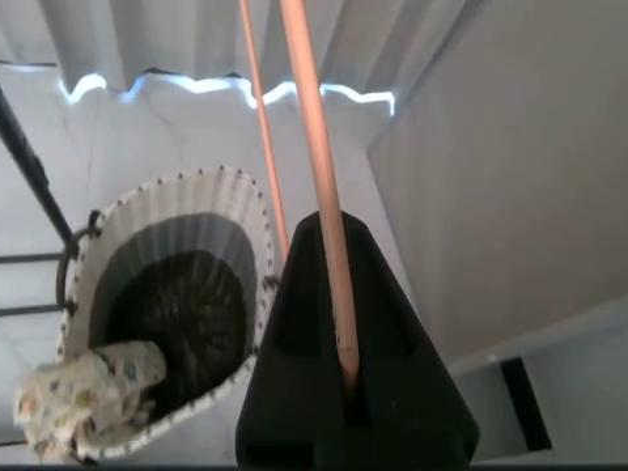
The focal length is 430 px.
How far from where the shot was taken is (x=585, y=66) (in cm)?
85.2

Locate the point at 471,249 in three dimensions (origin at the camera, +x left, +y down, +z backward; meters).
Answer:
(-0.405, 0.035, -1.113)

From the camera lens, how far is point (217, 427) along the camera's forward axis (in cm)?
101.5

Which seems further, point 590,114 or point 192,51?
point 192,51

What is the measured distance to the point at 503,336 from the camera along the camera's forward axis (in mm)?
1026

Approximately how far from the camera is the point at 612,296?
80.4cm

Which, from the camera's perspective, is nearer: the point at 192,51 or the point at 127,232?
the point at 127,232

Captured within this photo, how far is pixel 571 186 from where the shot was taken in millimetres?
876

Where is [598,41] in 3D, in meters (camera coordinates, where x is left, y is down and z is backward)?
(-0.546, -0.374, -0.830)

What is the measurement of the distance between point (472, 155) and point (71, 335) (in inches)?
38.97

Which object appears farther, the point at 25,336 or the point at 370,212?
the point at 370,212

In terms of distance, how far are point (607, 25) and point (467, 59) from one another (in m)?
0.36

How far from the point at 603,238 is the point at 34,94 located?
156.9cm

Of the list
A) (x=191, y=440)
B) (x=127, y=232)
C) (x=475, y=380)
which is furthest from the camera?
(x=475, y=380)

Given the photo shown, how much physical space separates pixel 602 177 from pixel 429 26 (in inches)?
30.74

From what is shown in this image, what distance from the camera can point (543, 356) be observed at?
43.36 inches

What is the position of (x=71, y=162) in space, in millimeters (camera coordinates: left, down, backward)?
(730, -218, -1226)

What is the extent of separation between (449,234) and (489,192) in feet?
0.56

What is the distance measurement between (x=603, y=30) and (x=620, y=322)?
0.55m

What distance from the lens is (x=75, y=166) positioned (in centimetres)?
122.3

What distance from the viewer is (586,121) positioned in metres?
0.85

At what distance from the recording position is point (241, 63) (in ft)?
4.76

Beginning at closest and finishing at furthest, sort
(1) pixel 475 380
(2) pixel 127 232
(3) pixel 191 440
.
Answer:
(2) pixel 127 232 < (3) pixel 191 440 < (1) pixel 475 380
